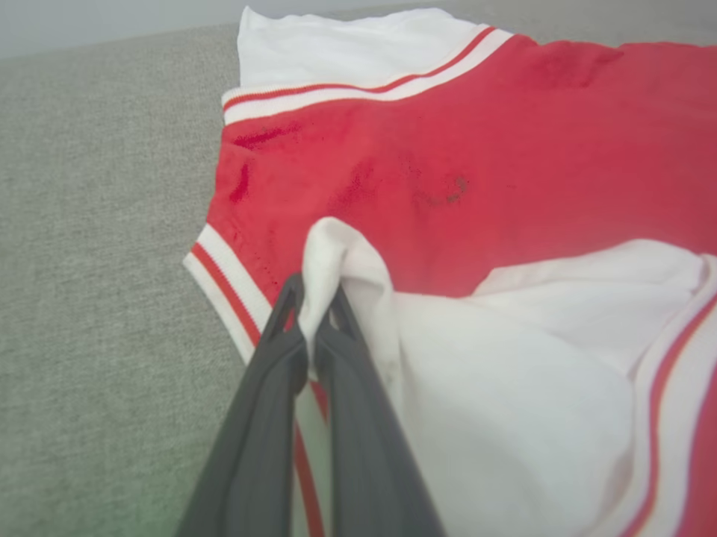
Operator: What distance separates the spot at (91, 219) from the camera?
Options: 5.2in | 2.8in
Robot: 5.2in
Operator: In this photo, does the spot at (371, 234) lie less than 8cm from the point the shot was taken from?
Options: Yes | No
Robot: No
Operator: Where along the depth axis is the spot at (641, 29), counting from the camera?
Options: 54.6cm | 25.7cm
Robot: 25.7cm
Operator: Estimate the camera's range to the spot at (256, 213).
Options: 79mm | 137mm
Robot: 137mm
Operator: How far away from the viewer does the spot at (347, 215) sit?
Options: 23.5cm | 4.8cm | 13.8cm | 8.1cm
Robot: 13.8cm
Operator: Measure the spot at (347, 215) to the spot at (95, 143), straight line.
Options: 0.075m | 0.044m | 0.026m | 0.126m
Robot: 0.126m
